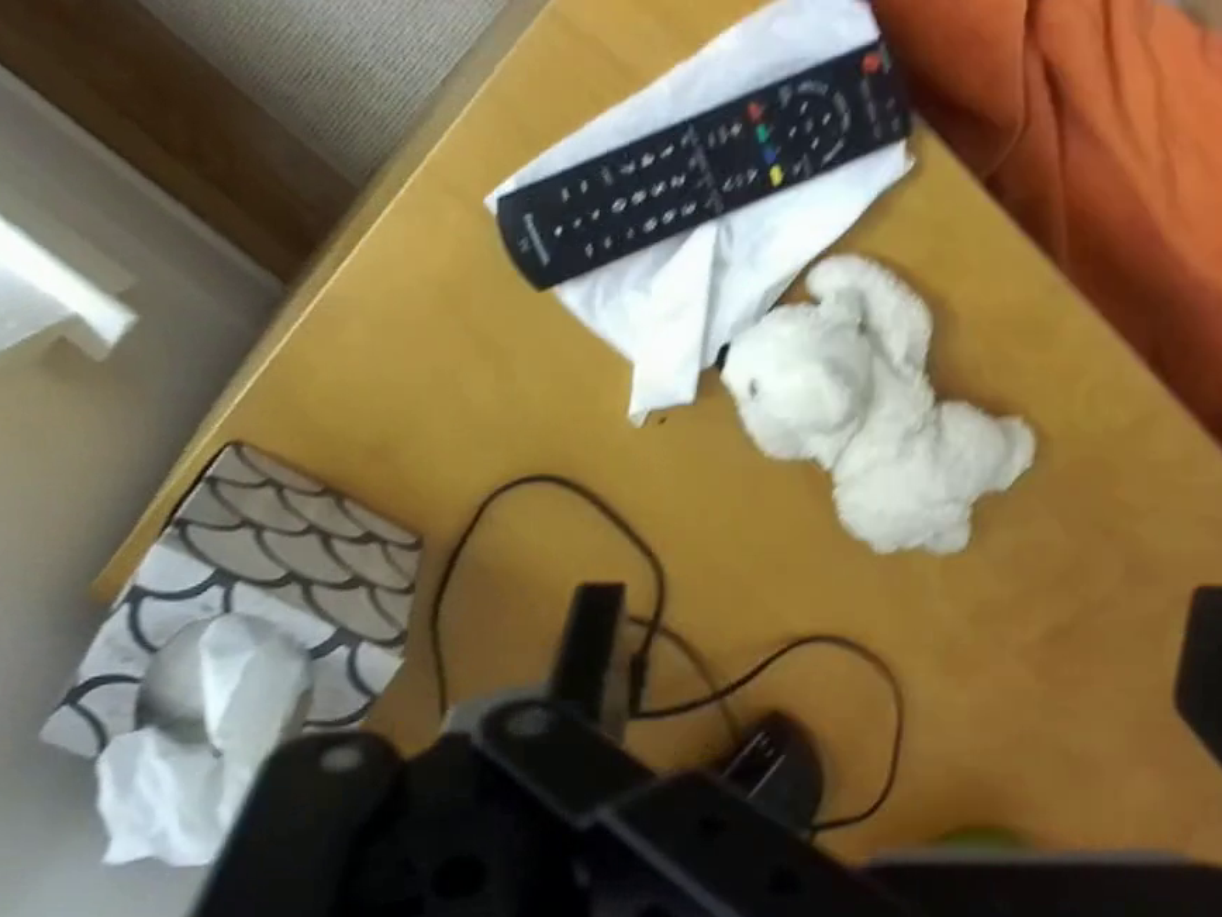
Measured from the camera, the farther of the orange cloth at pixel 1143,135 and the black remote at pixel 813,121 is the orange cloth.
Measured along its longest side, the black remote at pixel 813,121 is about 20.7 centimeters.
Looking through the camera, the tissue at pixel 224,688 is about 41.1 centimeters away.
